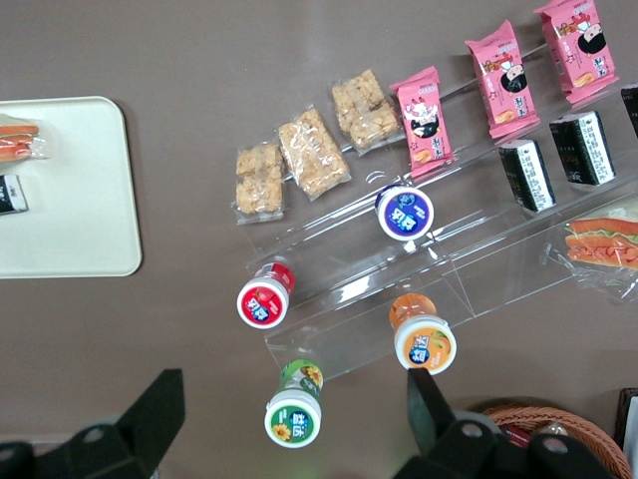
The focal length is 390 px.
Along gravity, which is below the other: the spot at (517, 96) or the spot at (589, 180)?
The spot at (517, 96)
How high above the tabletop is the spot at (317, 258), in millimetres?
Roughly 0 mm
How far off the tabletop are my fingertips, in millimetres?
Roughly 418 mm
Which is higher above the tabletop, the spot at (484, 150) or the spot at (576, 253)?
The spot at (576, 253)
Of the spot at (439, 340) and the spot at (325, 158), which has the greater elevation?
The spot at (439, 340)
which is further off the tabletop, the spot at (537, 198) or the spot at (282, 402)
The spot at (282, 402)
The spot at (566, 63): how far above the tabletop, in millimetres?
Roughly 52 mm
